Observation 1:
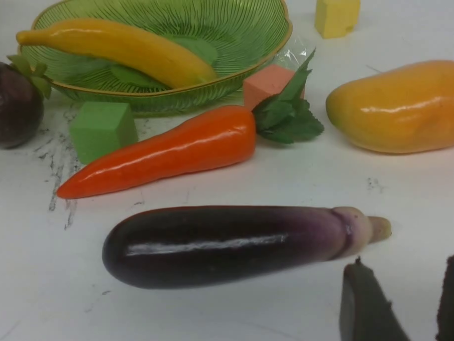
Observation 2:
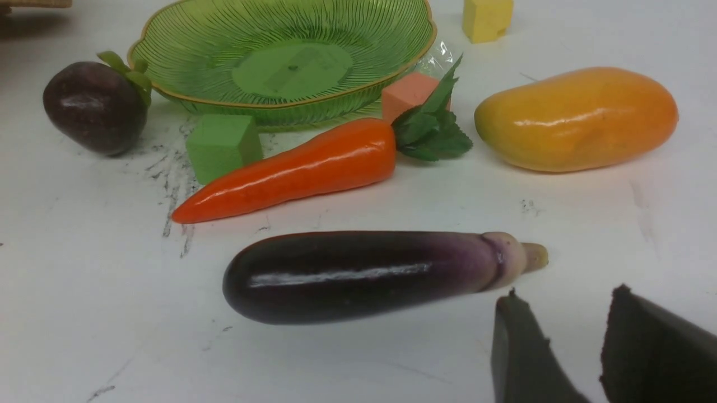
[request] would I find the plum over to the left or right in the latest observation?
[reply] Left.
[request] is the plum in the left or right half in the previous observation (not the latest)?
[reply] Left.
